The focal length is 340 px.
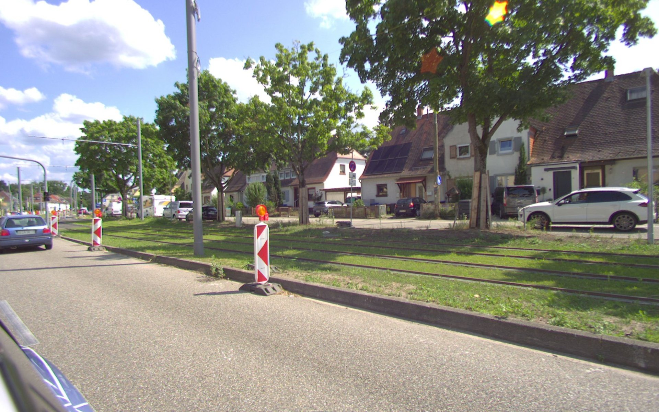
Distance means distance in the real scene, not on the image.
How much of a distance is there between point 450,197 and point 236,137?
18057 mm

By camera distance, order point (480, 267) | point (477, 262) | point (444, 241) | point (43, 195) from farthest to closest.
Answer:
point (43, 195), point (444, 241), point (477, 262), point (480, 267)

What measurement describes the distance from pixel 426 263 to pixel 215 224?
22.0 meters

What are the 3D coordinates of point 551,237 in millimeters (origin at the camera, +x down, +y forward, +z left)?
(1053, 11327, -7496)

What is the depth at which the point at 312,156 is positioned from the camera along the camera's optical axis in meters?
23.7

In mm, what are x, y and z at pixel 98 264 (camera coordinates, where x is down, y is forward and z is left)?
(1699, 10051, 6629)

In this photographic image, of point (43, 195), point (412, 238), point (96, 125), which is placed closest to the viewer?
point (412, 238)

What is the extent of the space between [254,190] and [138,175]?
13584mm

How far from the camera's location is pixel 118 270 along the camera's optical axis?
897 centimetres

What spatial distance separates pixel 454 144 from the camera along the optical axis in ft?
91.4

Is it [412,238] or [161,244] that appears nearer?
[412,238]

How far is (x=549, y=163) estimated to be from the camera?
2320cm

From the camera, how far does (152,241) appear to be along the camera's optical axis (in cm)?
1692

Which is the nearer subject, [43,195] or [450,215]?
[450,215]

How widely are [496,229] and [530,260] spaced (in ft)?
19.4

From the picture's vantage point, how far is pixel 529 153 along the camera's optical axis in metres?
24.3

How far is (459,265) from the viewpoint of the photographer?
7883 mm

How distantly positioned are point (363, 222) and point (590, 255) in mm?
16326

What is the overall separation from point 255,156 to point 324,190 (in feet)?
41.3

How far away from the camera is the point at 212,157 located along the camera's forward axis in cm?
3211

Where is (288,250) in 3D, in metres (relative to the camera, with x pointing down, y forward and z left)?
(1.51, 11.71, 1.24)

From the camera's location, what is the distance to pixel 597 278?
6.29 metres

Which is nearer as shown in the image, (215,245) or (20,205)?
(215,245)
